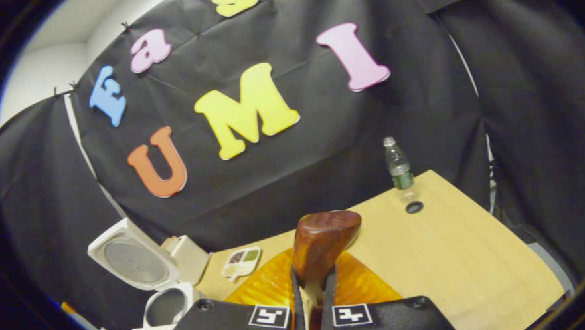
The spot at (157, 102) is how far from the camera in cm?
Approximately 77.9 centimeters.
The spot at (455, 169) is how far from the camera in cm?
Approximately 70.3 centimeters.
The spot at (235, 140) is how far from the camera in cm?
Approximately 81.7 centimeters.
